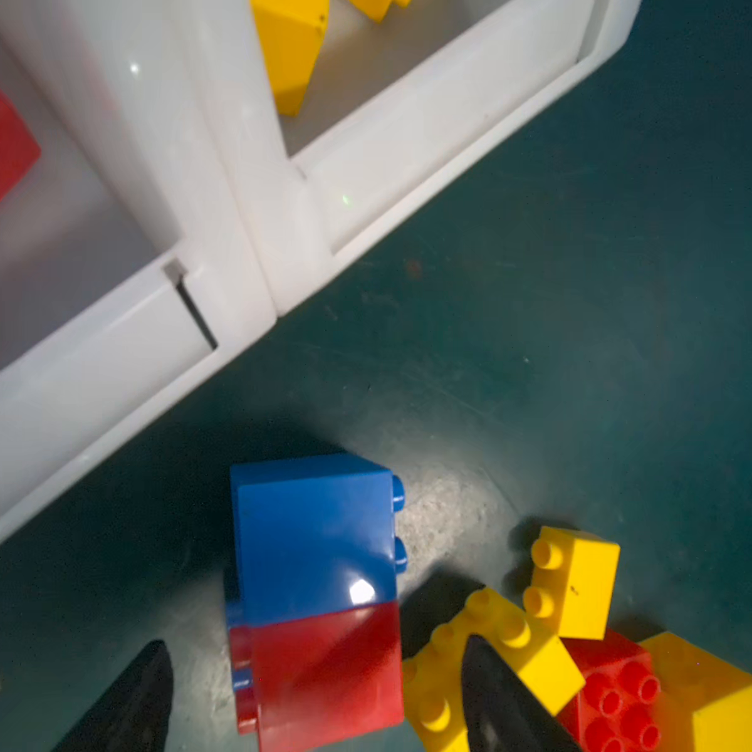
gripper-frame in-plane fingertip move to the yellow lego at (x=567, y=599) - right by 3.3 in, down by 1.2 in
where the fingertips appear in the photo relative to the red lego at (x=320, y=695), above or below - above
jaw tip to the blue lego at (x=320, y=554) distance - 0.7 in
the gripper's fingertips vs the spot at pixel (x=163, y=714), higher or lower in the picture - higher
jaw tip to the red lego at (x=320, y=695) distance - 0.9 in
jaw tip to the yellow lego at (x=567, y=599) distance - 3.8 in
